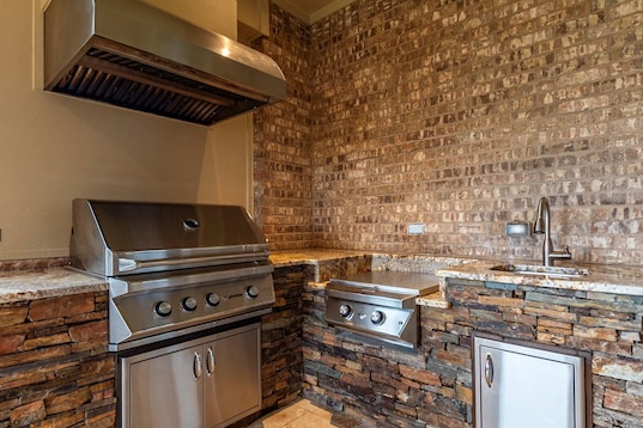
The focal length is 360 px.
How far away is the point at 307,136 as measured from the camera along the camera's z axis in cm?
350

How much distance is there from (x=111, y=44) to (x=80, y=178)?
88cm

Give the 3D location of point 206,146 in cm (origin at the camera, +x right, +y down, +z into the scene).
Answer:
(-85, -50, 267)

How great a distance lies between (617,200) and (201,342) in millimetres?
2369

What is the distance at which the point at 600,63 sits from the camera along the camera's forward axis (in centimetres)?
212

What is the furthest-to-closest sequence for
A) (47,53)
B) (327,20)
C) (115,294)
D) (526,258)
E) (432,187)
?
1. (327,20)
2. (432,187)
3. (526,258)
4. (47,53)
5. (115,294)

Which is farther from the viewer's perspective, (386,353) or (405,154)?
(405,154)

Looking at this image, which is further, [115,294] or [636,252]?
[636,252]

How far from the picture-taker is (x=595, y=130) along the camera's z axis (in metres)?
2.13

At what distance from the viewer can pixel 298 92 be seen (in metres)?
3.42

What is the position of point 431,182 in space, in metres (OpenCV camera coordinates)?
(0.82, -0.23, 2.77)

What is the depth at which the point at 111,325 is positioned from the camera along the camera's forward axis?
1.53 m

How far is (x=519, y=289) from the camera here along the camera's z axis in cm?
168

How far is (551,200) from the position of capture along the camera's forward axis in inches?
88.8

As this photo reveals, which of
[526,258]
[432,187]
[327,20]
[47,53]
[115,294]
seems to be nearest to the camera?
[115,294]

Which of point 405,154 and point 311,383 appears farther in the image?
point 405,154

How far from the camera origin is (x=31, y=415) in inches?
53.0

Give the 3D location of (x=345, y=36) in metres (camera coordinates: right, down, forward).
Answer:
(0.21, -1.59, 3.31)

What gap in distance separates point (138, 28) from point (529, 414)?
7.99 feet

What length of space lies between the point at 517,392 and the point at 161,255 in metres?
1.77

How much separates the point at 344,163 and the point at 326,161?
208 mm

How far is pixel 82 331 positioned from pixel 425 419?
68.2 inches

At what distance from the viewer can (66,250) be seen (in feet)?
6.53
